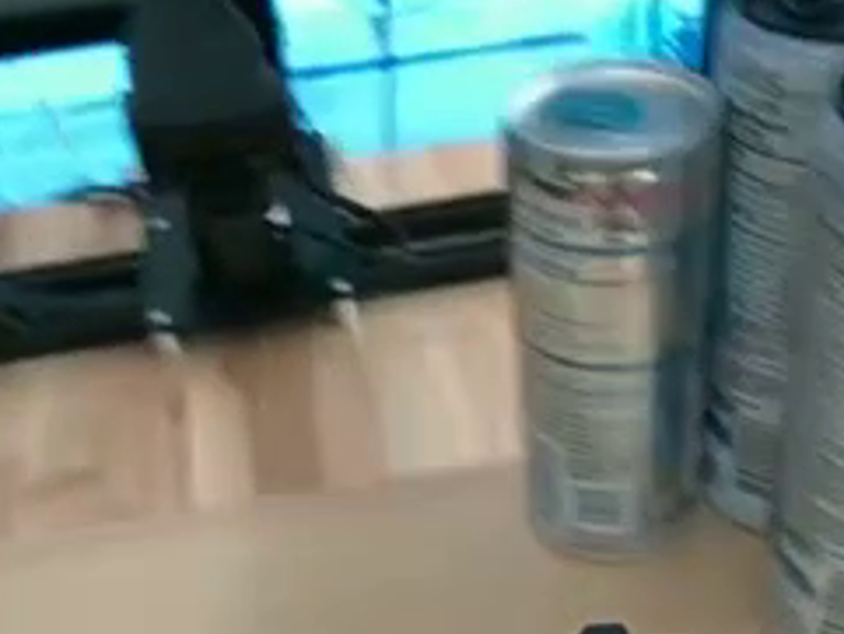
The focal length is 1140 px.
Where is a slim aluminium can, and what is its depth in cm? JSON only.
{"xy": [618, 117], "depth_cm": 26.4}
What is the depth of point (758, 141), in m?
0.262
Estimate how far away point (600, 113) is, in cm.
26.6
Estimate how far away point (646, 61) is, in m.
0.279
